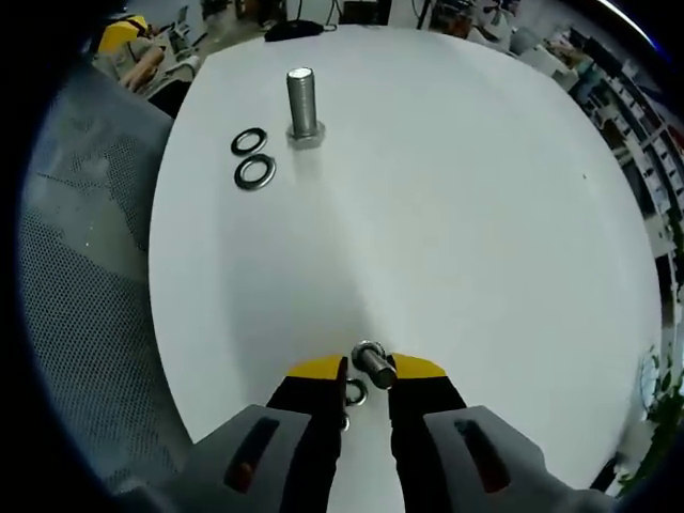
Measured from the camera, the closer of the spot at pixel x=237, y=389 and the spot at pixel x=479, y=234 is the spot at pixel x=237, y=389.
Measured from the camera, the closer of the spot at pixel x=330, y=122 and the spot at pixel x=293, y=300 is the spot at pixel x=293, y=300.
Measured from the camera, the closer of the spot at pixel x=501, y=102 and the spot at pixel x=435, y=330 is the spot at pixel x=435, y=330.
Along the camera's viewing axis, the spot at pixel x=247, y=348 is 12.5 cm out.
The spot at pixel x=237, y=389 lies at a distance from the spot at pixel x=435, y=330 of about 13.9 cm.
